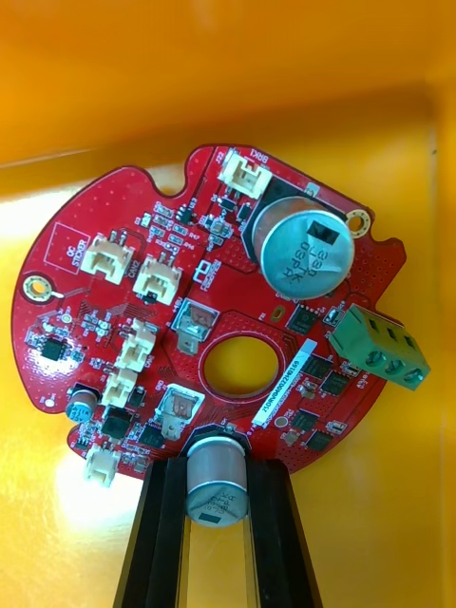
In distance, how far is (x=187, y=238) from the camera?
0.277 feet

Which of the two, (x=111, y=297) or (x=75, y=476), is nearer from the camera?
(x=111, y=297)

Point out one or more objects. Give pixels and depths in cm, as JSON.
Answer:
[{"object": "round red circuit board", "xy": [205, 284], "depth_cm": 8.8}]

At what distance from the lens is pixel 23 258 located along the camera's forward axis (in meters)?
0.097

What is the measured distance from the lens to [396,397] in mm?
106

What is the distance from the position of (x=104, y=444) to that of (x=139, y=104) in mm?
87

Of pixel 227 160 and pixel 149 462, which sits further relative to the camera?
pixel 149 462

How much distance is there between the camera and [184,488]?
0.090 m

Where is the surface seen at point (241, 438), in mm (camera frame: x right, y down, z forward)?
(6, 39, 102)

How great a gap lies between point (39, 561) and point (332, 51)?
0.170m

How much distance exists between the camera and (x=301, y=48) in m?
0.082

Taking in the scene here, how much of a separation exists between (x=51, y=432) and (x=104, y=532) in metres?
0.039

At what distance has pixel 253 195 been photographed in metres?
0.081

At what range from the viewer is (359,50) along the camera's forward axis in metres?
0.082

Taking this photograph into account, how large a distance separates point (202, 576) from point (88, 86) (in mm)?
147

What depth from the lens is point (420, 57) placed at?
0.083 metres

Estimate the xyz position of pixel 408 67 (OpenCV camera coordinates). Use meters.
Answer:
(0.043, -0.052, 0.085)
